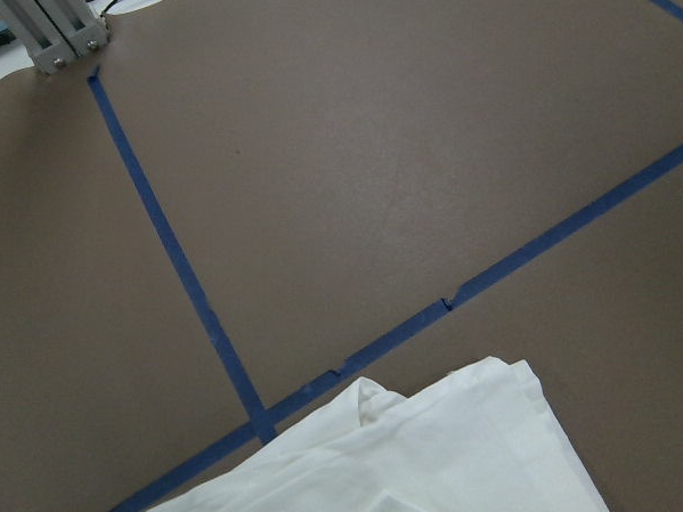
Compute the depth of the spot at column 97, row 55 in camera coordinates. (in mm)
Around 474 millimetres.
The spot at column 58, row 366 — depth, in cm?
Somewhere near 33.7 centimetres.
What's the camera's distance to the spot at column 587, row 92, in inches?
Somewhere near 14.2 inches.
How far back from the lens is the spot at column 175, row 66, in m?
It's 0.452 metres away.
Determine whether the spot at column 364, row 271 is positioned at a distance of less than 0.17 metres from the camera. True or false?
False
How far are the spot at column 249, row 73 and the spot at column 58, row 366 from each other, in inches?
Roughly 10.3 inches in a straight line.
